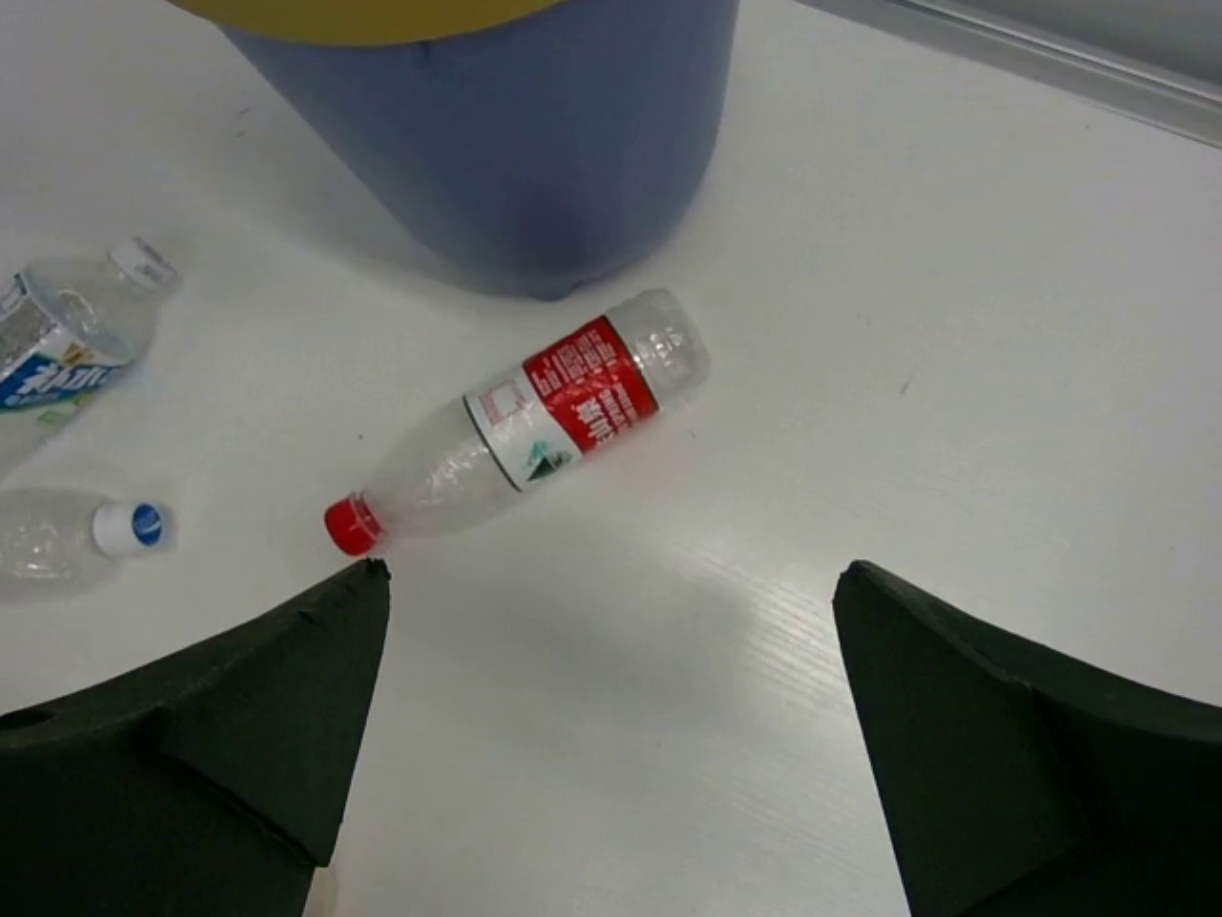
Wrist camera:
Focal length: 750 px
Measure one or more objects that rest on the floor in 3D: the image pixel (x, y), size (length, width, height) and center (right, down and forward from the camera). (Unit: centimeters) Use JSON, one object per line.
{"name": "clear plastic bottle", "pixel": [480, 453], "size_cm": [22.3, 6.4, 6.0], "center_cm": [-5.3, -1.2, 42.2]}

